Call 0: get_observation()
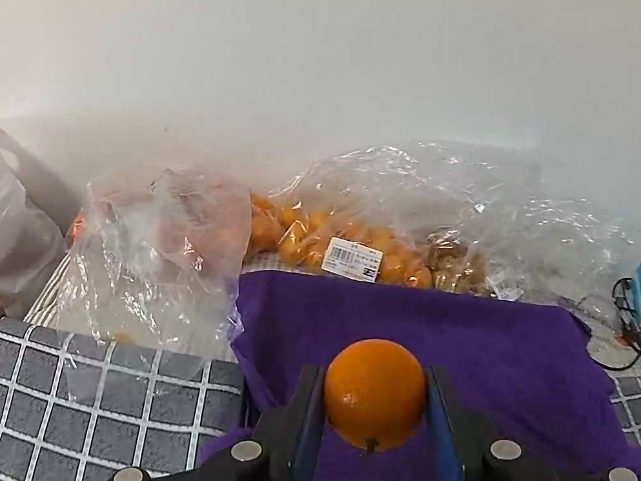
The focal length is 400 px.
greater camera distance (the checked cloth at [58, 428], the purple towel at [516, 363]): the purple towel
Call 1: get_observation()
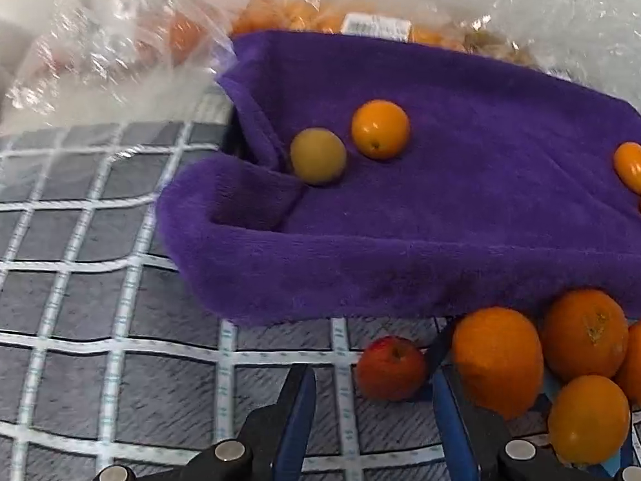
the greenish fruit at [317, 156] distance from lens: 17.4 centimetres
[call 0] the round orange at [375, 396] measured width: 2.8 centimetres
